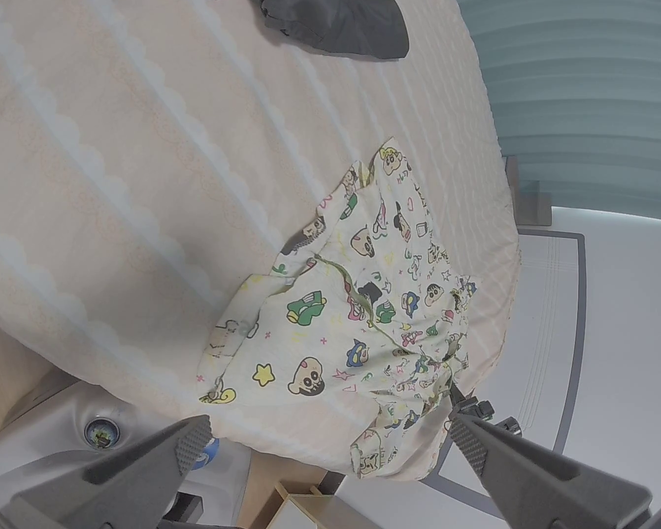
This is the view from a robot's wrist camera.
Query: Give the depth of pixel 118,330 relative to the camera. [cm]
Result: 14.5 centimeters
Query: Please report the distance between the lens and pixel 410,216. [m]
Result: 0.402 meters
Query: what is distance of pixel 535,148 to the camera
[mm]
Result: 1250 millimeters
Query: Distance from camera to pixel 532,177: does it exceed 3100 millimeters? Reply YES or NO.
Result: NO
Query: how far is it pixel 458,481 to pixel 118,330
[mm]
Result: 1128 millimeters
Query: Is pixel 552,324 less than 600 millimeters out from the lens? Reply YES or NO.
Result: NO
